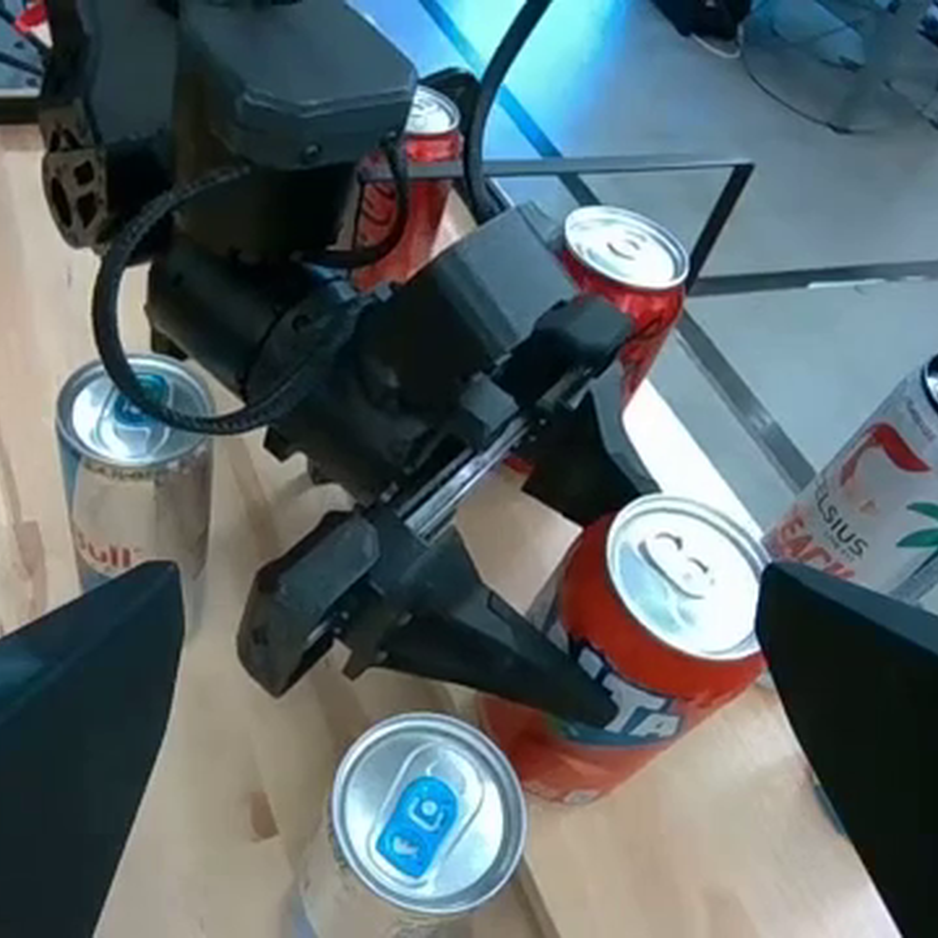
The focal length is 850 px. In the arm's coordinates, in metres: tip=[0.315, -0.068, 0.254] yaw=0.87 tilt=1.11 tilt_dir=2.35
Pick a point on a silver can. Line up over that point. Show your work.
Silver can: at (412, 855)
Where the gripper would land: (358, 901)
Gap right in the image ≈ 0.012 m
Gap up in the image ≈ 0.010 m
Image right, in the arm's axes = (cos(yaw), sin(yaw)) = (cos(0.87), sin(0.87)) = (0.645, 0.764)
Image up, in the arm's axes = (-sin(yaw), cos(yaw)) = (-0.764, 0.645)
Move = gap right · image right + gap up · image up = 0.012 · (0.645, 0.764) + 0.010 · (-0.764, 0.645) = (0.000, 0.016) m
Goal = tip + move = (0.315, -0.068) + (0.000, 0.016) = (0.315, -0.052) m
Length of the move = √(0.000² + 0.016²) = 0.016 m
Lined up before moving (within 0.02 m)? 0.016 < 0.02, so yes
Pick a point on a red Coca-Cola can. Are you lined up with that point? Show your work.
Red Coca-Cola can: at (431, 126)
Where the gripper would land: (358, 901)
Gap right in the image ≈ 0.024 m
Gap up in the image ≈ 0.397 m
Image right, in the arm's axes = (cos(yaw), sin(yaw)) = (cos(0.87), sin(0.87)) = (0.645, 0.764)
Image up, in the arm's axes = (-sin(yaw), cos(yaw)) = (-0.764, 0.645)
Move = gap right · image right + gap up · image up = 0.024 · (0.645, 0.764) + 0.397 · (-0.764, 0.645) = (-0.288, 0.274) m
Goal = tip + move = (0.315, -0.068) + (-0.288, 0.274) = (0.027, 0.206) m
Length of the move = √((-0.288)² + 0.274²) = 0.398 m
Lined up (within 0.02 m)? 0.398 ≥ 0.02, so no
